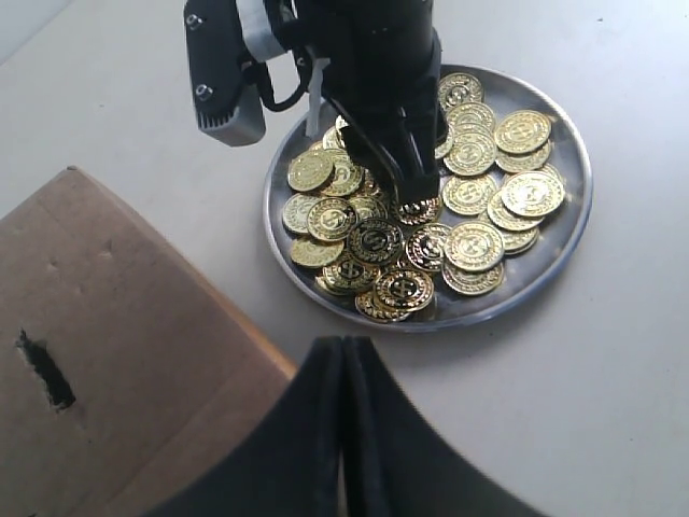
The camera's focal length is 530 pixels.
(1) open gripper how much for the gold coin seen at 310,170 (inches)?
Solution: about 1.2in
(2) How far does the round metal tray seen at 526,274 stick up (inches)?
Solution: about 0.6in
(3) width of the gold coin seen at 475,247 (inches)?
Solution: about 1.2in
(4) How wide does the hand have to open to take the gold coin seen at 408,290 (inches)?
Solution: about 1.3in
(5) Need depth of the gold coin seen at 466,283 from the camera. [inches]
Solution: about 11.7in
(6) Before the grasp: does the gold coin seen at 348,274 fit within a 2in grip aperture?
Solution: yes
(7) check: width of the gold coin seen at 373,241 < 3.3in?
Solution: yes
